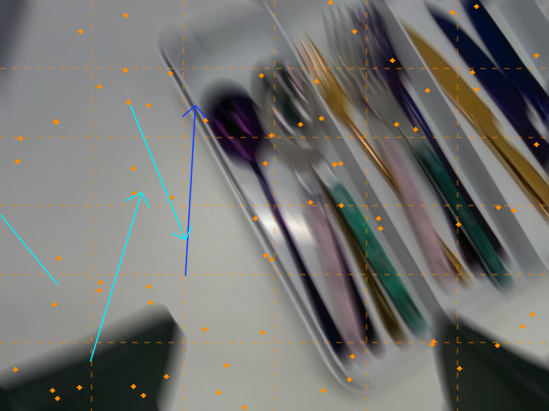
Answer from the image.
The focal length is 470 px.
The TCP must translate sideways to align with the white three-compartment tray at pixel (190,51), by 92 mm left.
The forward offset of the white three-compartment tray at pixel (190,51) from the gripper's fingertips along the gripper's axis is 254 mm.
